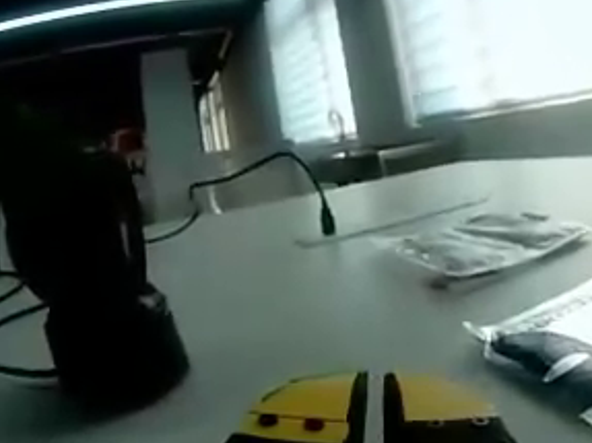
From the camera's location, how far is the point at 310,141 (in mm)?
3665

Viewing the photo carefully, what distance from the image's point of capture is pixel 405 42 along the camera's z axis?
218.5cm

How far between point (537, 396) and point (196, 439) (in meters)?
0.150

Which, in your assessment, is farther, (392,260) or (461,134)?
(461,134)

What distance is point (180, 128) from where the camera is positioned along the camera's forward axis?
17.800 ft

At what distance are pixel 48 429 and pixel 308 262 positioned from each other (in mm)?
320

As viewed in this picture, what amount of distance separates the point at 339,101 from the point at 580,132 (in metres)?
2.026

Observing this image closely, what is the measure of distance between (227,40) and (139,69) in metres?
1.242

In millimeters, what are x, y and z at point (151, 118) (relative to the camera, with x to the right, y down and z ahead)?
(-1884, -1278, 5285)

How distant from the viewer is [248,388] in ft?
0.725

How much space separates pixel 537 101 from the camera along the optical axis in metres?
1.446

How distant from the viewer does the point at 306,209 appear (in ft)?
2.741

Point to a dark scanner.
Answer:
(95,270)

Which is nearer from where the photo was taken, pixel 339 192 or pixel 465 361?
pixel 465 361

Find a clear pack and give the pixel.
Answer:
(487, 242)

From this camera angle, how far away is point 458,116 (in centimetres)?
190.9

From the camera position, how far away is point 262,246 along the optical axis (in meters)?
0.577

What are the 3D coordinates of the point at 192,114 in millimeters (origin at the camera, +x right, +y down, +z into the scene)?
(-1374, -1371, 5481)

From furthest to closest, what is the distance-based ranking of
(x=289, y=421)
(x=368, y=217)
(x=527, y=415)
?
1. (x=368, y=217)
2. (x=527, y=415)
3. (x=289, y=421)
